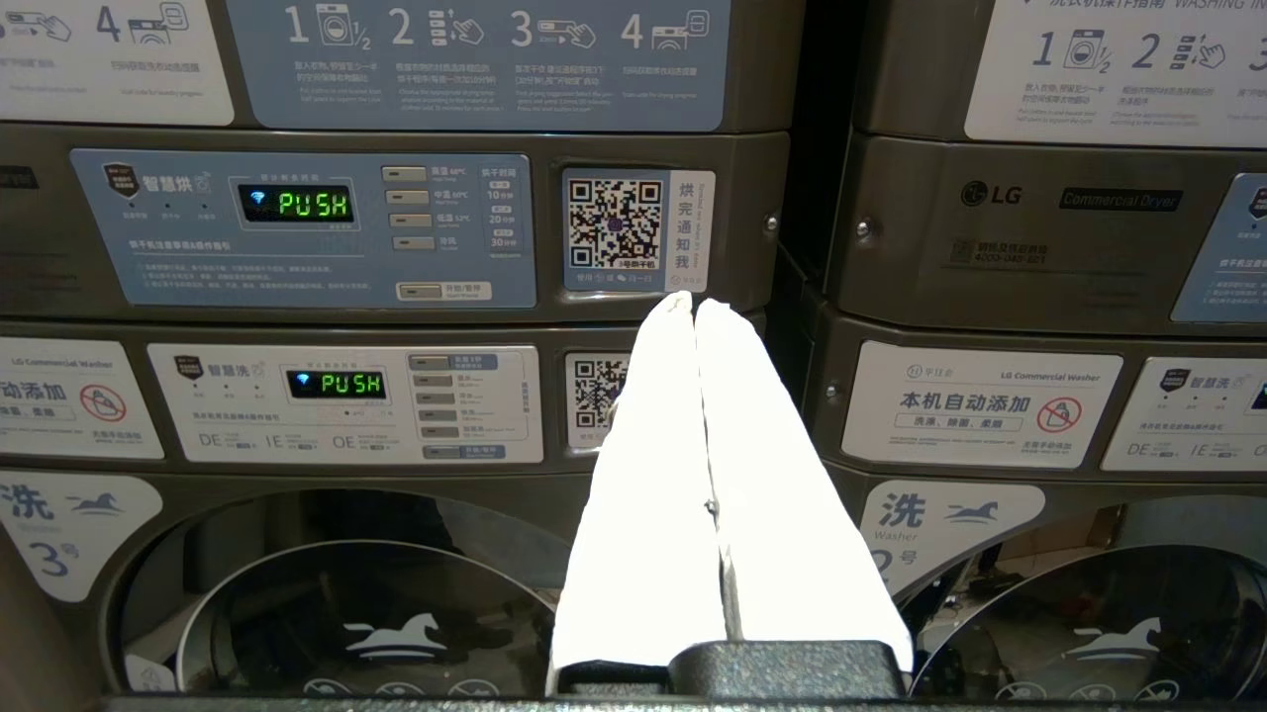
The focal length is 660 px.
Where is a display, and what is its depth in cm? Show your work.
Pixel: (274, 204)
Opposite edges: (242, 203), (350, 203)
Size in the image = 350 − 242 = 108 px
Actual size ≈ 6.9 cm
Depth = focal length × actual size ÷ size in the image = 660 × 6.9 ÷ 108 = 42.2 cm
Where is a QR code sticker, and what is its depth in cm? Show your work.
Pixel: (614, 206)
Opposite edges: (569, 223), (662, 225)
Size in the image = √((662 − 569)² + (225 − 223)²) = 93 px
Actual size ≈ 6.2 cm
Depth = focal length × actual size ÷ size in the image = 660 × 6.2 ÷ 93 = 44.0 cm
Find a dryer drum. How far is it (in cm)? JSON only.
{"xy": [1136, 624], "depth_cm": 65.0}
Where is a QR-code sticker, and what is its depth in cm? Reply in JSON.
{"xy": [596, 369], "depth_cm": 49.0}
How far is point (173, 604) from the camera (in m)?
0.615
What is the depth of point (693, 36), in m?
0.385
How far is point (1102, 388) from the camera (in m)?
0.496
